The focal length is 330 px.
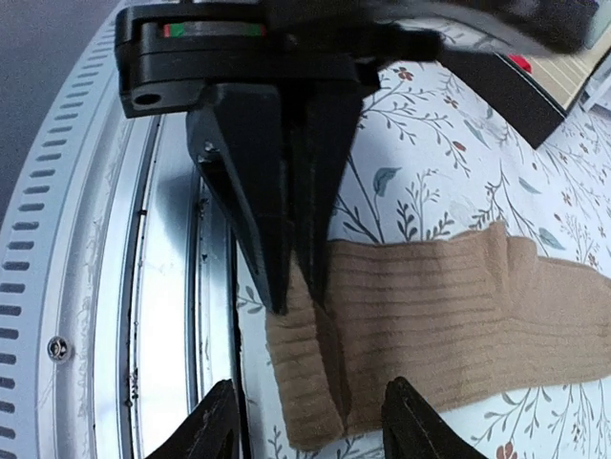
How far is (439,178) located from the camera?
190 millimetres

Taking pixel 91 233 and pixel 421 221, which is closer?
pixel 91 233

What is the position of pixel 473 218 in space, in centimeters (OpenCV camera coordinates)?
(10.1, -0.6, 18.1)

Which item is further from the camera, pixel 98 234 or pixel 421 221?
pixel 421 221

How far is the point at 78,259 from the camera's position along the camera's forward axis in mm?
123

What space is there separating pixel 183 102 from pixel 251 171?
0.031m

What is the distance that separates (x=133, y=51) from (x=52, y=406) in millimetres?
135

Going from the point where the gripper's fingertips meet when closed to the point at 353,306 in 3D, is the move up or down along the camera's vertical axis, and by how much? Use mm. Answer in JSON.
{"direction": "up", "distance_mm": 20}

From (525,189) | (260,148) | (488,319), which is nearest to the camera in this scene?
(260,148)

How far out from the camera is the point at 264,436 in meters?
0.108

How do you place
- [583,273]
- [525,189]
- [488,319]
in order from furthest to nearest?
[525,189]
[583,273]
[488,319]

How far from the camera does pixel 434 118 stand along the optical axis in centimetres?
22.1

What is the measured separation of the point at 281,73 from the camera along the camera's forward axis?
0.085 metres

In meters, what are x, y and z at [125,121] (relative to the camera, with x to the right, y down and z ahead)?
(-0.107, -0.062, 0.164)

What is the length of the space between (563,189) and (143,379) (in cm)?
32.6

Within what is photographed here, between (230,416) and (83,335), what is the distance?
7.5cm

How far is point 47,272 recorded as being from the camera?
0.379ft

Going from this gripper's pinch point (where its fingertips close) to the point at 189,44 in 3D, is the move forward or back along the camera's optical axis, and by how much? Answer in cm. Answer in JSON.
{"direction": "back", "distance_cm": 1.9}

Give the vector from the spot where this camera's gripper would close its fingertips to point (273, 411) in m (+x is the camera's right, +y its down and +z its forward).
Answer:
(-0.015, 0.019, 0.020)

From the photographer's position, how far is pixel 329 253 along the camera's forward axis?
14.1 centimetres

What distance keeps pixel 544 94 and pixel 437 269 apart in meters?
0.196

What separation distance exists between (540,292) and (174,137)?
23.0cm

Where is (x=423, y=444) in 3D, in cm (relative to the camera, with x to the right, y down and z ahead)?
(2.6, 4.8, 5.8)

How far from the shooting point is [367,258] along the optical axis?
14.5 centimetres

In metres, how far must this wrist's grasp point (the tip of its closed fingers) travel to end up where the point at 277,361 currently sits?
0.017

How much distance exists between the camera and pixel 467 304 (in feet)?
0.468

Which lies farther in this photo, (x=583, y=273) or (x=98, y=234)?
(x=583, y=273)
